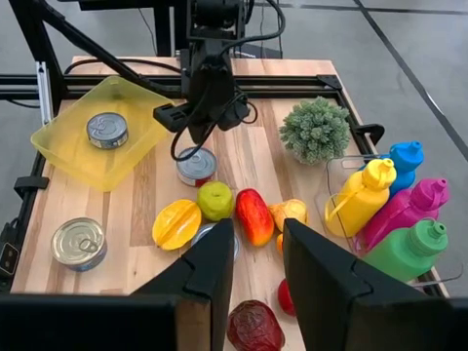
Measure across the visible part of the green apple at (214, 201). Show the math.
Actual span ≈ 6.8 cm
Edges: (197, 201), (233, 201)
Span in pixels = 233 - 197 = 36 px
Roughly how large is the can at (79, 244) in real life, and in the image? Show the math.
Actual span ≈ 9.1 cm
Edges: (61, 225), (98, 263)
Span in pixels = sqrt((98 - 61)^2 + (263 - 225)^2) = 53 px
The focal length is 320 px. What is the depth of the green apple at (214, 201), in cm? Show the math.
Distance from the camera = focal length * actual span / span in pixels = 320 * 6.8 / 36 = 60.4 cm
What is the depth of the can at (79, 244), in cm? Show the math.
Distance from the camera = focal length * actual span / span in pixels = 320 * 9.1 / 53 = 54.9 cm
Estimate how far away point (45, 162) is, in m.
0.672
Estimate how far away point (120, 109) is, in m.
0.778
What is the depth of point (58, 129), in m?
0.682
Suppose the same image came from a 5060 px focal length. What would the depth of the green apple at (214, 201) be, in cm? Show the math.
Distance from the camera = focal length * actual span / span in pixels = 5060 * 6.8 / 36 = 955.8 cm
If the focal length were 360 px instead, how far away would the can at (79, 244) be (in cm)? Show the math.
Distance from the camera = focal length * actual span / span in pixels = 360 * 9.1 / 53 = 61.8 cm
